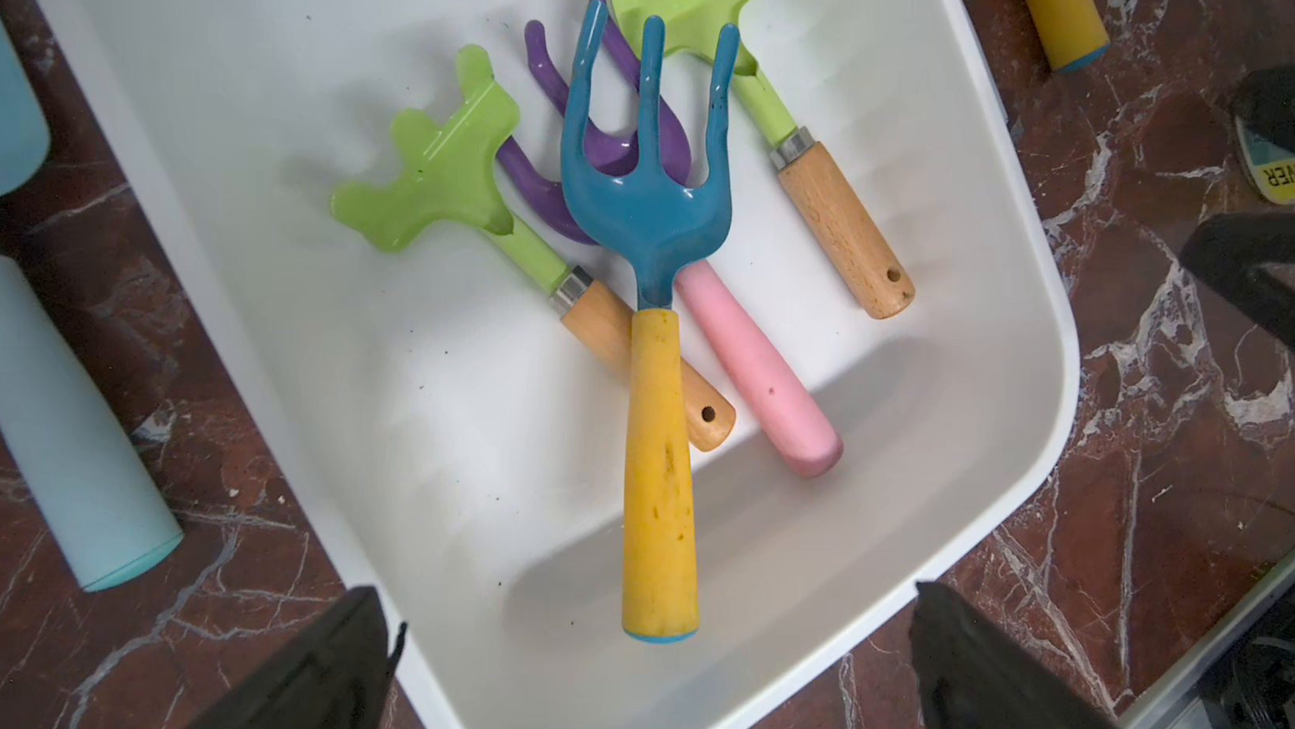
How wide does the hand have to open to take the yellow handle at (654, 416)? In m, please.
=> 0.023 m.
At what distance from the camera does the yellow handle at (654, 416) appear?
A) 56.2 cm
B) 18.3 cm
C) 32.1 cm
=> B)
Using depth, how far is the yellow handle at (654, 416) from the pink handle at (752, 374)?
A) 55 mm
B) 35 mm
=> A)
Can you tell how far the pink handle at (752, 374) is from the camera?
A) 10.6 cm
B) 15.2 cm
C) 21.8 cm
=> C)
